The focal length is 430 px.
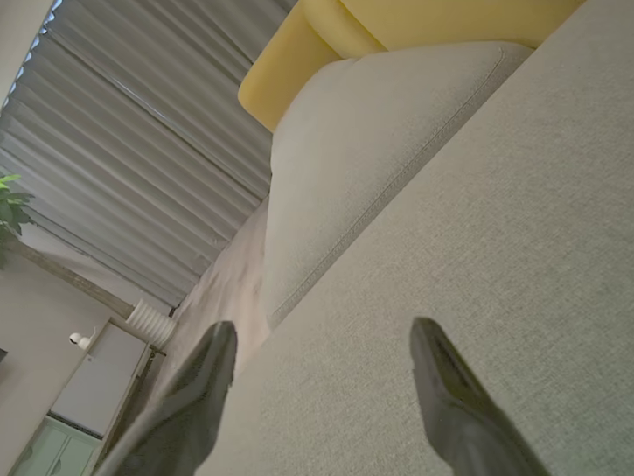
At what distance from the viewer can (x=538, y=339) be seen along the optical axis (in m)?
0.19

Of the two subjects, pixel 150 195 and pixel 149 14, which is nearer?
pixel 149 14

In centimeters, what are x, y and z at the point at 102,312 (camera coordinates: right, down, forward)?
(-178.5, 62.0, 351.8)

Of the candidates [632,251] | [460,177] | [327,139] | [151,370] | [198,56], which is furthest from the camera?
[198,56]

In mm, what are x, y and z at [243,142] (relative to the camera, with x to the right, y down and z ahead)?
(-623, -801, 3798)

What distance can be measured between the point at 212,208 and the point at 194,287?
774 millimetres

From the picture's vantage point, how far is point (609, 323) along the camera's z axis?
16.7 cm

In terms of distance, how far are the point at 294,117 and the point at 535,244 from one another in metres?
1.84

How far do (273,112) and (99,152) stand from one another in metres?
1.81

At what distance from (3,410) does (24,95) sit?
249.6 centimetres

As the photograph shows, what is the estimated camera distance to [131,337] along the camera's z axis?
3.07 meters

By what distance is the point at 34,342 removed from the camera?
2880 mm

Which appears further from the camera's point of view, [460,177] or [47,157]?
[47,157]

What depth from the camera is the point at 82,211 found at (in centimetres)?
391.2

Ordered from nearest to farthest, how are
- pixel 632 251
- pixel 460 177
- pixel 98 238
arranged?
pixel 632 251, pixel 460 177, pixel 98 238

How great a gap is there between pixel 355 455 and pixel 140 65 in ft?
12.74

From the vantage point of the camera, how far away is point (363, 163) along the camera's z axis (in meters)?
0.67

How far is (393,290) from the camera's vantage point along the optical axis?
0.30 m

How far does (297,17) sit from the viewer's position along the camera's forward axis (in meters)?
2.66

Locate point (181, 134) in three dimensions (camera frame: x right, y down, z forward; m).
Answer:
(-1.133, -0.856, 3.744)

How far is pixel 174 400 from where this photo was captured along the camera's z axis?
0.255 feet

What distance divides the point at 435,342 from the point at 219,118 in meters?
3.85

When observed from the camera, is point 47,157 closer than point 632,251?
No
